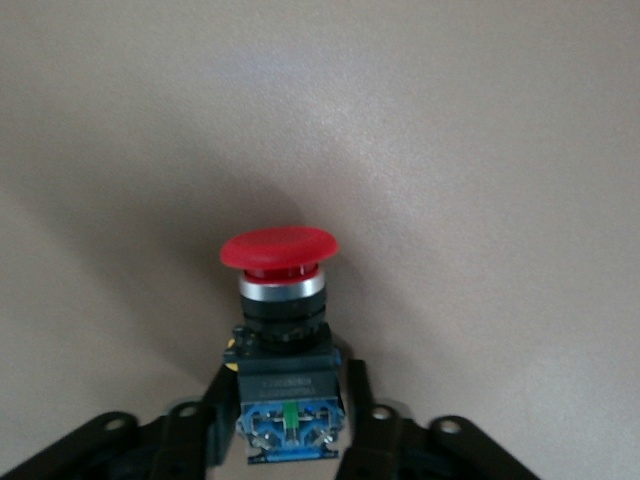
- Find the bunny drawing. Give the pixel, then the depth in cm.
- bunny drawing not found
